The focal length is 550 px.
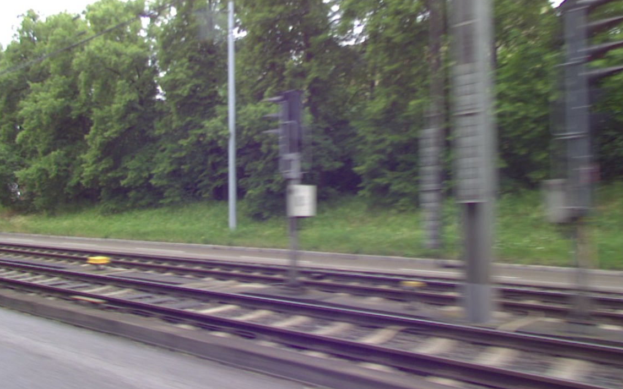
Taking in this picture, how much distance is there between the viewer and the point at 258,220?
2611 centimetres

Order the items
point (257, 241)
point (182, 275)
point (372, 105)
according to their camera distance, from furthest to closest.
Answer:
point (372, 105) > point (257, 241) > point (182, 275)

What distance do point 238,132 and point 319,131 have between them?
4.00 meters

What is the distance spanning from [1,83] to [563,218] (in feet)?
146

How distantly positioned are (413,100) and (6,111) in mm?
35973

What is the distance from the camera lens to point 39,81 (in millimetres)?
43644

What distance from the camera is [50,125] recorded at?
3889 cm

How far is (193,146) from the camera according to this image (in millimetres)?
30779

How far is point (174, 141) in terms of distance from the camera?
32.3 m

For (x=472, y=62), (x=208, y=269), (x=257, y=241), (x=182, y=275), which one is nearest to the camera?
(x=472, y=62)

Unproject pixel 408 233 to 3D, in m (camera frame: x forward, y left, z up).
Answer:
(20.31, -3.44, -1.37)

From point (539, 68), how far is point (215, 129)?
13.9 meters

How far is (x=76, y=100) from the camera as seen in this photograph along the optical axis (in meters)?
41.5

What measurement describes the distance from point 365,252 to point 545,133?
753cm

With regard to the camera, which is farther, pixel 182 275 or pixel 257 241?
pixel 257 241

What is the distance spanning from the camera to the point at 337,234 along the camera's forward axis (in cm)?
2147

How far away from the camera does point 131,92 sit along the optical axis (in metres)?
32.8

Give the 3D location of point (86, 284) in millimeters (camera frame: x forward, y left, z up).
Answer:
(10421, 4429, -1728)

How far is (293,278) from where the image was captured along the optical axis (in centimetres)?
1031

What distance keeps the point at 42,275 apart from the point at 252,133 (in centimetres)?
1357

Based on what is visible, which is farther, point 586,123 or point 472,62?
point 472,62

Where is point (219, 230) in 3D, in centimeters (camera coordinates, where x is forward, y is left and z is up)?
(2612, 446, -169)

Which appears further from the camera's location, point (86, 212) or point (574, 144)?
point (86, 212)
